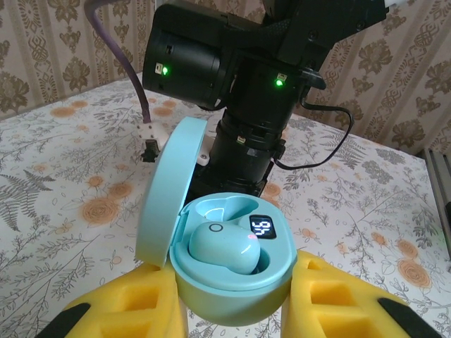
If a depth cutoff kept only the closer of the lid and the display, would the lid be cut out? no
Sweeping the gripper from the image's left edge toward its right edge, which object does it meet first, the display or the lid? the lid
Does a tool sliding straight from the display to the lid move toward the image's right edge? no
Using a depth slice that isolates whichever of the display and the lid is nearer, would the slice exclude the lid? no
